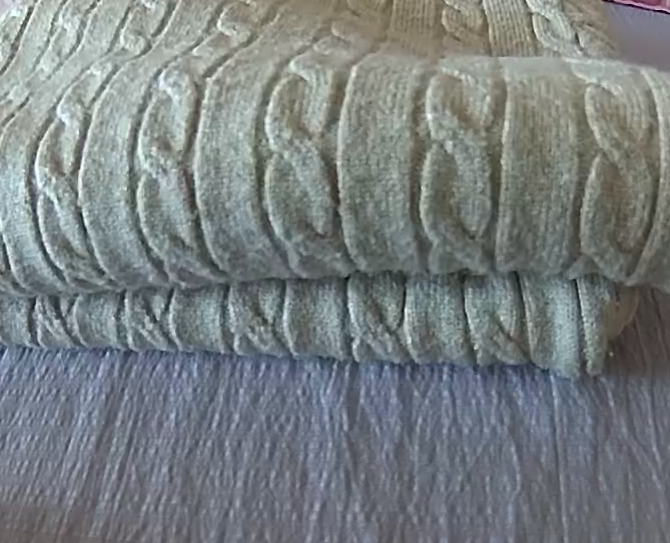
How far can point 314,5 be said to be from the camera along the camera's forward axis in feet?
0.513

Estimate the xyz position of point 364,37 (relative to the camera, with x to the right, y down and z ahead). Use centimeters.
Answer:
(0.5, -5.6, 14.0)

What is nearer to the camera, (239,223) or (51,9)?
(239,223)

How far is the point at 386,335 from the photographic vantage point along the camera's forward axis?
0.130 meters

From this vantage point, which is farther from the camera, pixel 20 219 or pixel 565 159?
pixel 20 219

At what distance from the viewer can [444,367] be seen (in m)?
0.138

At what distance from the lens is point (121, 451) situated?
130 millimetres

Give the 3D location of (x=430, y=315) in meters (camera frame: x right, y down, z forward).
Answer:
(0.019, 0.009, 0.128)

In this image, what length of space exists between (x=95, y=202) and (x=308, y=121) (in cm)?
4.6

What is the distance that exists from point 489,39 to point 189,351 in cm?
10.6

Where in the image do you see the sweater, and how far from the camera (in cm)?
(308, 174), 11.0 cm

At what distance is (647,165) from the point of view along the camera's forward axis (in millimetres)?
100

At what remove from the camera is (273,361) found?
0.144 m

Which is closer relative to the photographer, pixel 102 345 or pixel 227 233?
pixel 227 233

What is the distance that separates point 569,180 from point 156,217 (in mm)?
76

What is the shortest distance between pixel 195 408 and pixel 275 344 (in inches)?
0.92

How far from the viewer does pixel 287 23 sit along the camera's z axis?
0.145 m

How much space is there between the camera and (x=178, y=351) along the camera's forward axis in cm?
15.0
